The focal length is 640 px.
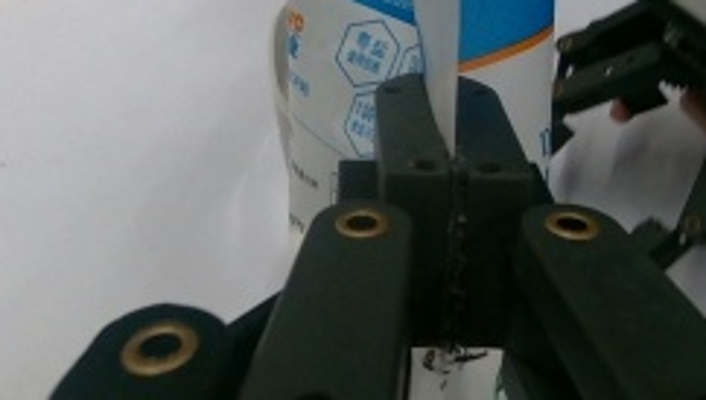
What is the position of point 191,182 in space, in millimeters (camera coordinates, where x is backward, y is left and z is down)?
(-326, 81, -9)

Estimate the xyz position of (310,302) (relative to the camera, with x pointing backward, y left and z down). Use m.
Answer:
(-0.066, 0.004, 0.010)

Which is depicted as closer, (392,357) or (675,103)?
(392,357)

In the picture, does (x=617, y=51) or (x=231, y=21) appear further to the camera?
(x=231, y=21)

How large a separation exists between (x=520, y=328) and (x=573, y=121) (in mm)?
280

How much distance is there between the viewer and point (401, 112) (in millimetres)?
105

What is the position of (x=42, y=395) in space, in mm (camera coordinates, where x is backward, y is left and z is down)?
(-271, 125, 79)

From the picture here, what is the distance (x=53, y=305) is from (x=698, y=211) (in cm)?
27.0

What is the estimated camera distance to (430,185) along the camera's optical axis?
0.085 m

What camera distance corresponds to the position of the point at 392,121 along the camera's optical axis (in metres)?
0.101

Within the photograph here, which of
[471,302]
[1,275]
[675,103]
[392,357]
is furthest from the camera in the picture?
[675,103]

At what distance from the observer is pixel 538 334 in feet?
0.260

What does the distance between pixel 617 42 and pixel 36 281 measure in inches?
11.05

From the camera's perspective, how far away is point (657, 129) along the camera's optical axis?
0.334 metres

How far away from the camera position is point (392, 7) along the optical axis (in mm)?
130

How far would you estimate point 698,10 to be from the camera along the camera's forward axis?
0.185m

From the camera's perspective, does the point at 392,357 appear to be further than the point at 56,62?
No

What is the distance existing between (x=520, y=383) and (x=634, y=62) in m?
0.206

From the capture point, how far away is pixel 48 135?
1.140 ft

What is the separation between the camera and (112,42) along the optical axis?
38.7 centimetres

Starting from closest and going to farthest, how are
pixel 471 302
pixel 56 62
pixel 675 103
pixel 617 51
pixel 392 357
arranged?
pixel 392 357 < pixel 471 302 < pixel 617 51 < pixel 675 103 < pixel 56 62

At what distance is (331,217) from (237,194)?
0.810 feet
